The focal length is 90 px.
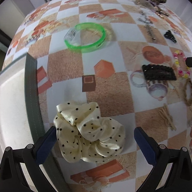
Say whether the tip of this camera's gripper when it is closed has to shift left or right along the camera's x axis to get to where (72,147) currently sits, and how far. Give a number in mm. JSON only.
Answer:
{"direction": "left", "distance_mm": 26}

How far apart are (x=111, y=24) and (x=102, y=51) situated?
85 millimetres

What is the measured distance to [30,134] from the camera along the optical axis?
0.12 m

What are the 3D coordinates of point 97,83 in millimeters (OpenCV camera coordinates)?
(2, -19, 133)

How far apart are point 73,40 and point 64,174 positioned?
0.25 metres

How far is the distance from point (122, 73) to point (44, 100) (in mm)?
131

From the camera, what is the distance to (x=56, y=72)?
0.14 meters

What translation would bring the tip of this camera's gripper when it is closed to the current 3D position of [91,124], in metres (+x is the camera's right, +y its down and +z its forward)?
(-0.004, -0.013, -0.043)

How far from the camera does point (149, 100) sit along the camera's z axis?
0.409 feet

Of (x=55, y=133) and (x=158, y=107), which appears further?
(x=158, y=107)

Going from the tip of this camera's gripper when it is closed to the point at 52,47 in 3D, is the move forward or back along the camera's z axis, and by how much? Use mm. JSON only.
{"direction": "forward", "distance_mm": 21}

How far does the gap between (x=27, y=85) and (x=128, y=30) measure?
21.4 cm

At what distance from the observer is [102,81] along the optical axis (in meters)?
0.13

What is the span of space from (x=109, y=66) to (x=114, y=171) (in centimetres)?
17.3

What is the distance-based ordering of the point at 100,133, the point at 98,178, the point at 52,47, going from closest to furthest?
the point at 100,133 → the point at 98,178 → the point at 52,47

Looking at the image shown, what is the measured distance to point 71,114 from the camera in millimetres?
89

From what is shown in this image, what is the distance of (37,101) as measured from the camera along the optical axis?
12.9 centimetres

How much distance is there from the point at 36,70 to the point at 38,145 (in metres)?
0.14

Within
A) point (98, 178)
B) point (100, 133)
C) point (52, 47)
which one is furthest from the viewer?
point (52, 47)

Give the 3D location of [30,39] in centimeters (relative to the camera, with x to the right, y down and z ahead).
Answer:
(-17.4, -15.4, 16.2)

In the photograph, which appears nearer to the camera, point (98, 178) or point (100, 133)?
point (100, 133)

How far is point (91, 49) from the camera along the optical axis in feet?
0.45

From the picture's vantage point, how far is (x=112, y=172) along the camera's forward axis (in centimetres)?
11.0

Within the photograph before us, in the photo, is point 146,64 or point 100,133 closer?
point 100,133

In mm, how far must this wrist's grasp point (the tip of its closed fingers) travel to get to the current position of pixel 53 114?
68

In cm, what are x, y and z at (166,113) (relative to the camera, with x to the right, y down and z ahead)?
(12.0, 2.8, 11.9)

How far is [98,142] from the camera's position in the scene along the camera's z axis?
0.10 metres
